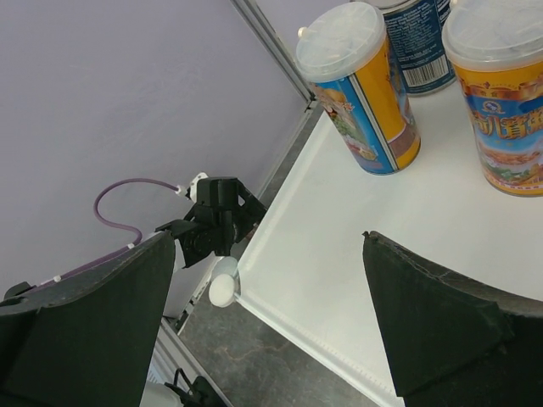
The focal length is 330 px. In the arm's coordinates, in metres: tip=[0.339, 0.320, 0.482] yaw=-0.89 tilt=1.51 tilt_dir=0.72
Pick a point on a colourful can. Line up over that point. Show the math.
Colourful can: pixel (344, 55)
Going straight down, the gripper lands at: (380, 324)
Gap right in the picture ≈ 0.048 m (measured parallel to the ground, though from here the point appears left of the landing spot)
Gap up in the picture ≈ 0.134 m
Picture right, in the arm's axes = (cos(yaw), sin(yaw)) = (cos(-0.89), sin(-0.89)) = (0.629, -0.777)
Picture up, in the arm's axes = (-sin(yaw), cos(yaw)) = (0.777, 0.629)
Move = gap right · picture right + gap up · picture up = 0.048 · (0.629, -0.777) + 0.134 · (0.777, 0.629) = (0.134, 0.047) m
Target = tip + move = (0.339, 0.320) + (0.134, 0.047) = (0.473, 0.367) m
Distance to move = √(0.134² + 0.047²) = 0.142 m
Already lined up (within 0.02 m)? 0.142 ≥ 0.02, so no
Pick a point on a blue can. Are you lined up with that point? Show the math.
Blue can: pixel (416, 21)
Going straight down, the gripper lands at: (380, 324)
Gap right in the picture ≈ 0.101 m
Gap up in the picture ≈ 0.201 m
Picture right, in the arm's axes = (cos(yaw), sin(yaw)) = (cos(-0.89), sin(-0.89)) = (0.629, -0.777)
Picture up, in the arm's axes = (-sin(yaw), cos(yaw)) = (0.777, 0.629)
Move = gap right · picture right + gap up · picture up = 0.101 · (0.629, -0.777) + 0.201 · (0.777, 0.629) = (0.220, 0.048) m
Target = tip + move = (0.339, 0.320) + (0.220, 0.048) = (0.559, 0.368) m
Distance to move = √(0.220² + 0.048²) = 0.225 m
Lined up (within 0.02 m)? 0.225 ≥ 0.02, so no
